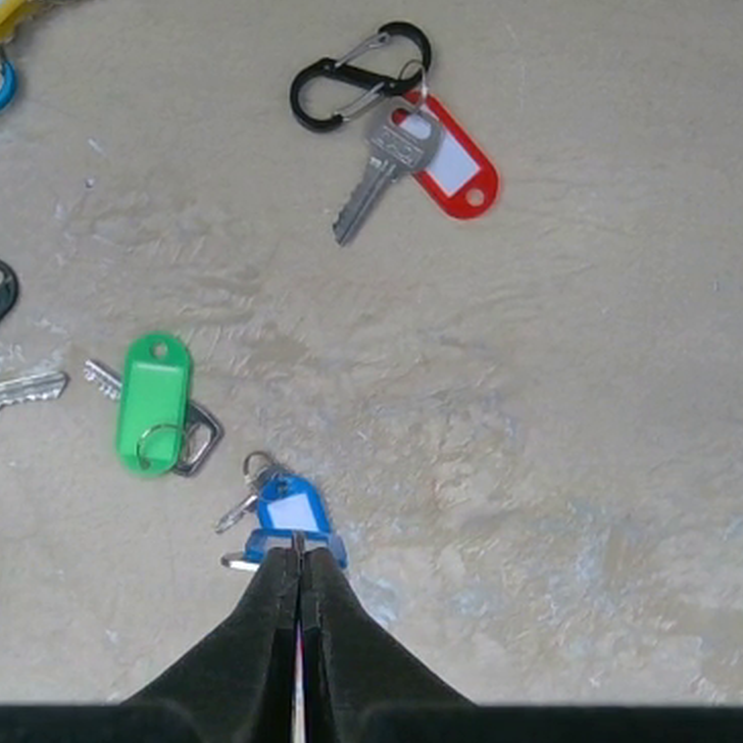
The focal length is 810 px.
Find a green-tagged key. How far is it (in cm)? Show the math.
Position in the image: (158, 362)
Edge pixels: (147, 475), (160, 332)
Span in the image = √((160 - 147)² + (475 - 332)²) = 144 px
True span ≈ 4.9 cm
Depth = focal length × true span / span in the image = 810 × 4.9 / 144 = 27.6 cm
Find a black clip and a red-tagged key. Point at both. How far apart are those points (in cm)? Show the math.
Black clip: pixel (380, 86), depth ≈ 26.8 cm
Red-tagged key: pixel (462, 178), depth ≈ 27.2 cm
Gap across the image ≈ 4.1 cm
Depth gap = 27.2 - 26.8 = 0.4 cm
Straight-line distance = √(gap across the image² + depth gap²) = √(4.1² + 0.4²) = 4.1 cm
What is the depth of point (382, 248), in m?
0.276
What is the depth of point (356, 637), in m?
0.099
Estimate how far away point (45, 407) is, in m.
0.276
